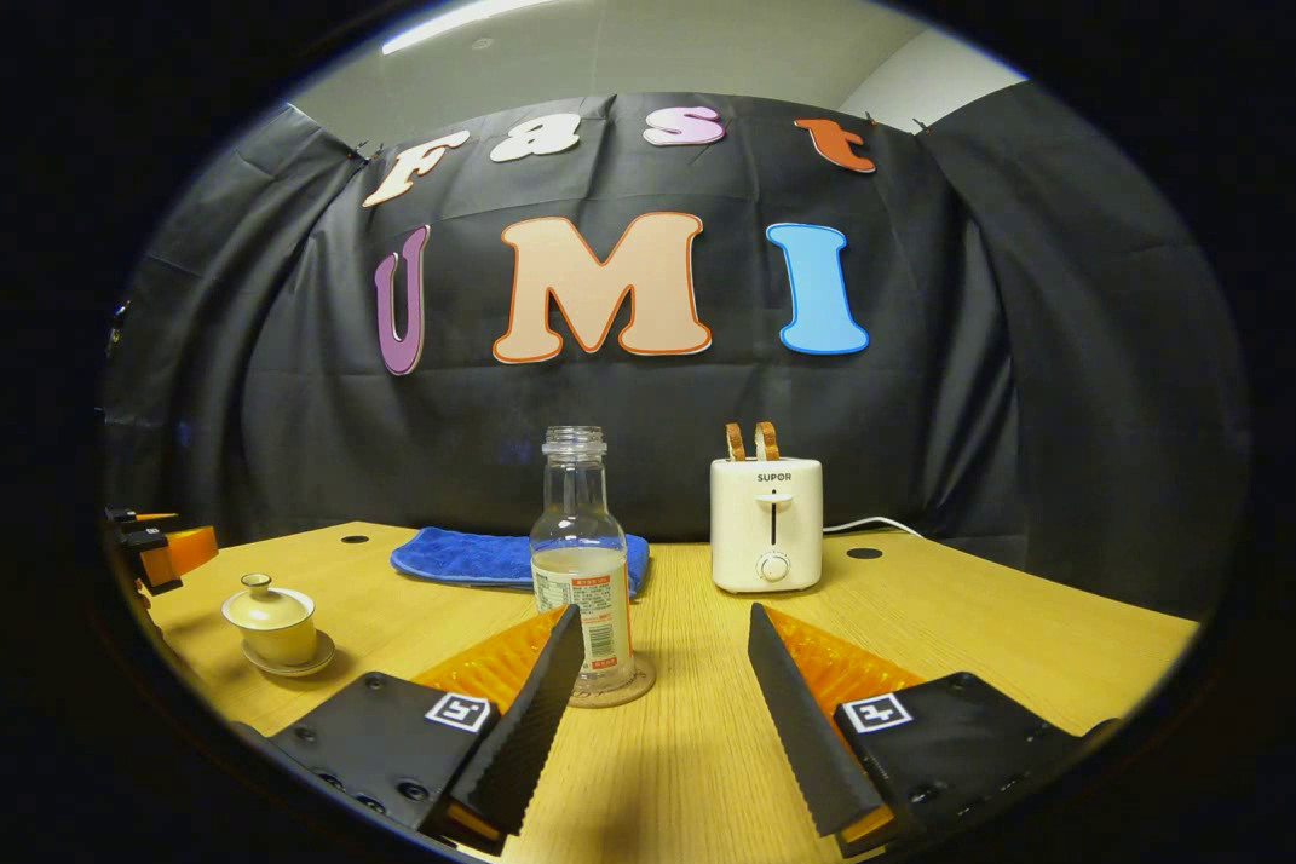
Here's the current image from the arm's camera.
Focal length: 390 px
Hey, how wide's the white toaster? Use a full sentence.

Edge to edge, the white toaster spans 11.6 cm.

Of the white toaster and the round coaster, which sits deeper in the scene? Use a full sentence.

Given the white toaster and the round coaster, the farther one from the lens is the white toaster.

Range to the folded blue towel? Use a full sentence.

The photo places the folded blue towel at a depth of 42.5 cm.

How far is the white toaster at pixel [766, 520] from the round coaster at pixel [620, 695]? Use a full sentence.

In the real scene, the white toaster and the round coaster are separated by 24.0 cm, point to point.

